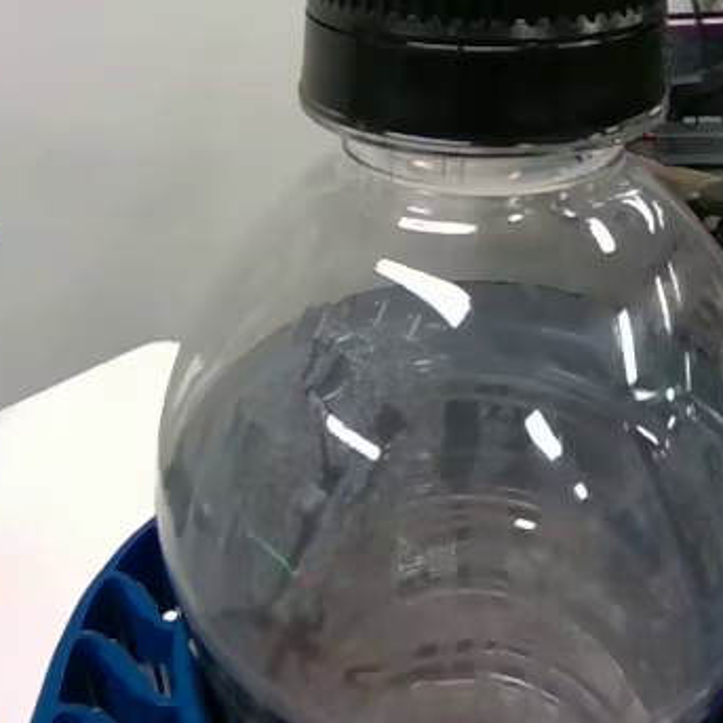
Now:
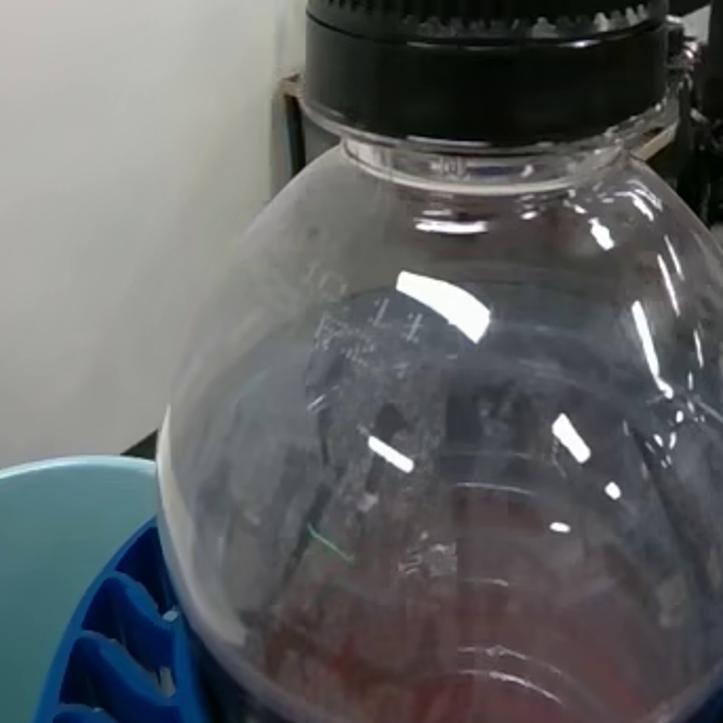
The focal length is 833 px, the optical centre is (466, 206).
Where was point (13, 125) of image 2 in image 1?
[266, 161]
